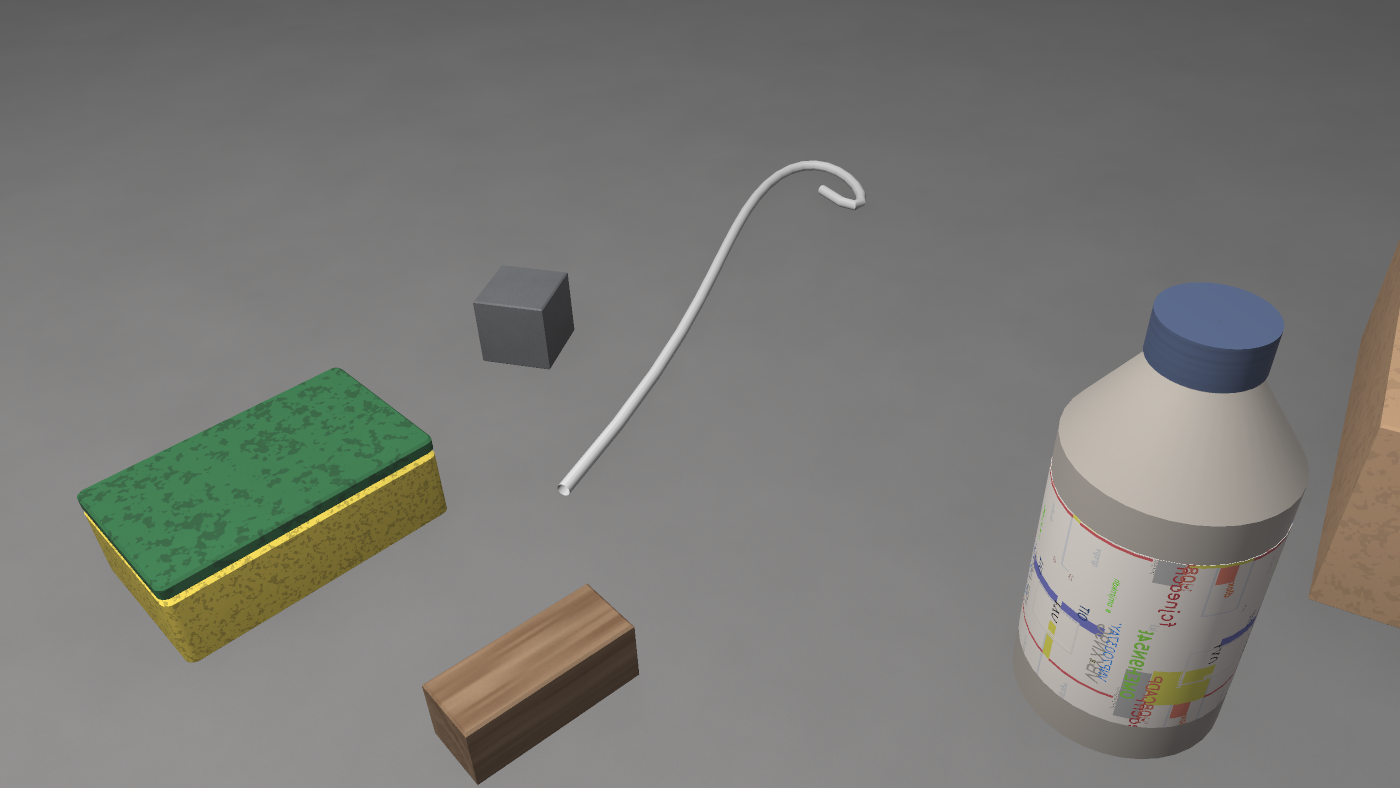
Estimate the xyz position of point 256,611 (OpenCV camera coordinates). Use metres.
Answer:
(-0.150, 0.073, 0.385)

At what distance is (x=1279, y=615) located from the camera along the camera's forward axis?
14.96 inches

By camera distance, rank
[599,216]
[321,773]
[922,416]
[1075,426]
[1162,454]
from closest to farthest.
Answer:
1. [1162,454]
2. [1075,426]
3. [321,773]
4. [922,416]
5. [599,216]

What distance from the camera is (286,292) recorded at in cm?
56.4

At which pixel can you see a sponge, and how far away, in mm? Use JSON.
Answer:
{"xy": [264, 509], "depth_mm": 383}

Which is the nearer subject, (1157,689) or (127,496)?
(1157,689)

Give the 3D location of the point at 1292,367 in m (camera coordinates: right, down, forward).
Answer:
(0.253, -0.011, 0.489)

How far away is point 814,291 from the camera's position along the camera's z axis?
549 millimetres

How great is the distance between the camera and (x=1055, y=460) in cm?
31.4

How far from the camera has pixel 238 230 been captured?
2.025 ft

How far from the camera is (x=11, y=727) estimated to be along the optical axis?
14.19 inches

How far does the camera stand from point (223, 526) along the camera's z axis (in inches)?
14.84

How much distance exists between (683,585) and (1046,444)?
0.160 metres

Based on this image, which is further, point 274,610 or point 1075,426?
point 274,610

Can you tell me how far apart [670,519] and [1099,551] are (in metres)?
0.171

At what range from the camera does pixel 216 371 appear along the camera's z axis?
0.512 m

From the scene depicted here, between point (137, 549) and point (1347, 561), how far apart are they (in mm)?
391

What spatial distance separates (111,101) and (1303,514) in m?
0.748
